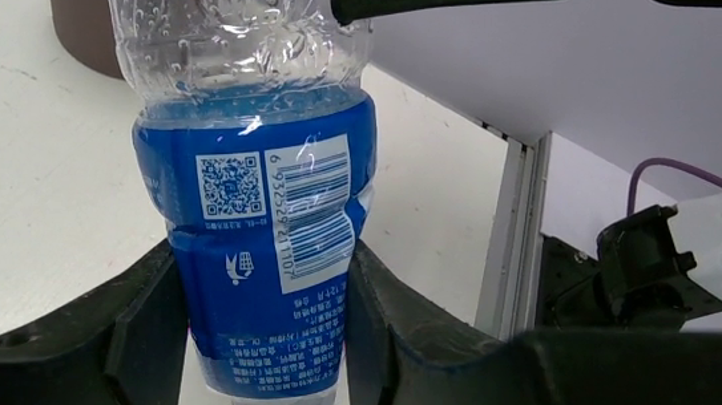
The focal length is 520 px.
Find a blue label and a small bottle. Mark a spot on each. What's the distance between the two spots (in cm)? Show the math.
Blue label: pixel (262, 210), depth: about 11.0 cm
Small bottle: pixel (257, 124), depth: about 10.6 cm
Gap across the image: about 1.8 cm
Depth gap = 11.0 - 10.6 = 0.4 cm
Total distance = sqrt(gap across the image^2 + depth gap^2) = sqrt(1.8^2 + 0.4^2) = 1.8 cm
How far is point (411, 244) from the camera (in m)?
0.50
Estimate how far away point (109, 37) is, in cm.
46.7
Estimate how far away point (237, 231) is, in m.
0.11
